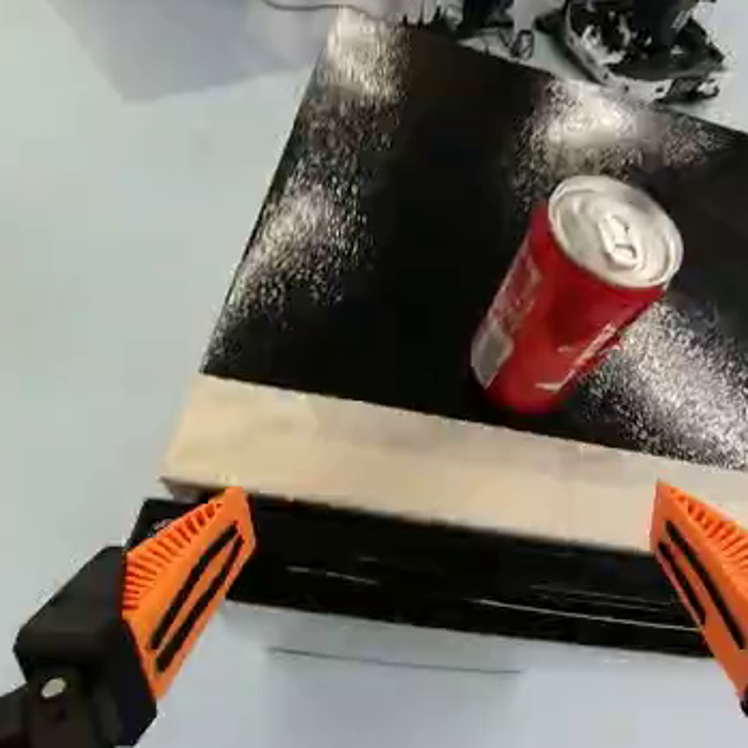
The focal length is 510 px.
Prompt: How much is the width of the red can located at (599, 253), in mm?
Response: Around 52 millimeters across.

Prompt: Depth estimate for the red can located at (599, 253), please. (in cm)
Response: 18.4 centimeters or so.

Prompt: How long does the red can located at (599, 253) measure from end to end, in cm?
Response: Maybe 11.1 centimeters.

